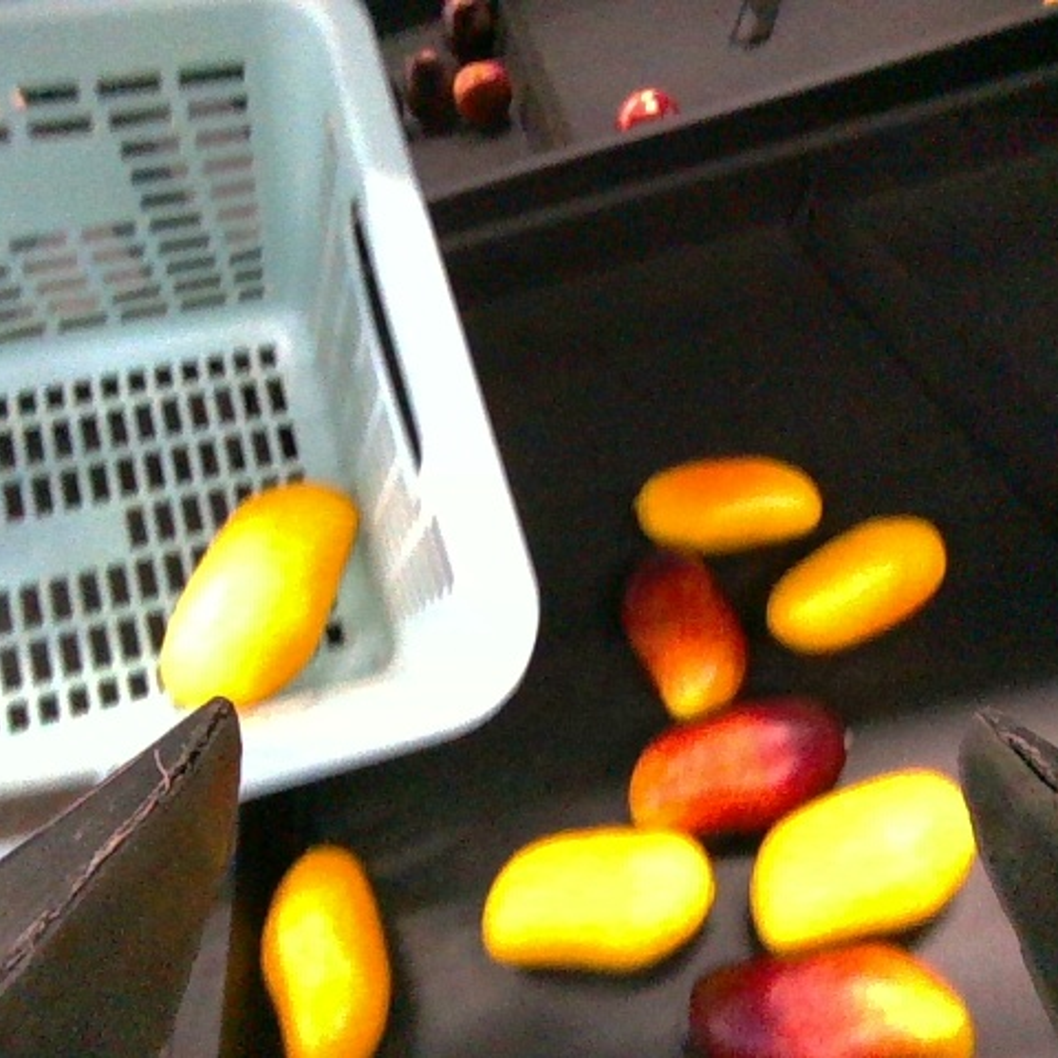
1. Teleop here, how wide is the loose mango at column 598, row 893 so I can set the jaws, in inches? Digits only.
2.5
2. What's nearer the camera in this picture, the basket at column 463, row 583 or the loose mango at column 598, row 893?
basket
3. I'm curious how long the loose mango at column 598, row 893 is. Answer in inches. Digits only.
4.2
